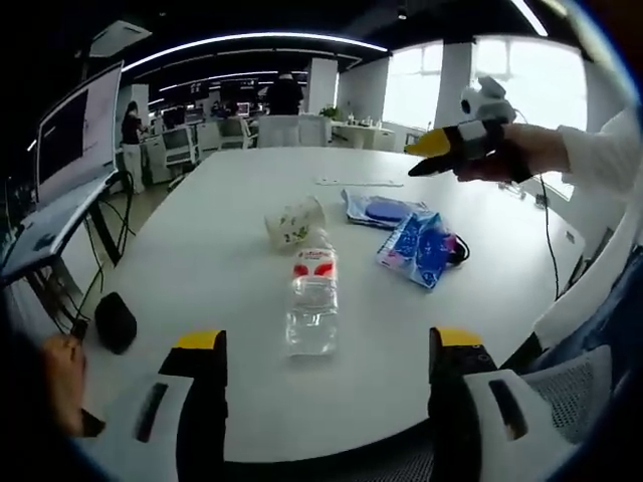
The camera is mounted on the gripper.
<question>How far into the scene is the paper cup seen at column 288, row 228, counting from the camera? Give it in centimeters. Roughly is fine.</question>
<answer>about 31cm</answer>
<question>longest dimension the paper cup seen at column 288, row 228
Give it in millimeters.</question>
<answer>about 90mm</answer>
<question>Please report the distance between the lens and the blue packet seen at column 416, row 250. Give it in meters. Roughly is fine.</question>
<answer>about 0.28m</answer>
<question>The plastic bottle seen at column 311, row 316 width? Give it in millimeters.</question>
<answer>about 49mm</answer>
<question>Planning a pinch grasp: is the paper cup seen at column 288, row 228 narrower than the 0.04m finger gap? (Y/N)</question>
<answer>N</answer>
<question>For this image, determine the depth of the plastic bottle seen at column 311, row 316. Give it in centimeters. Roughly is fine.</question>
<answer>about 20cm</answer>
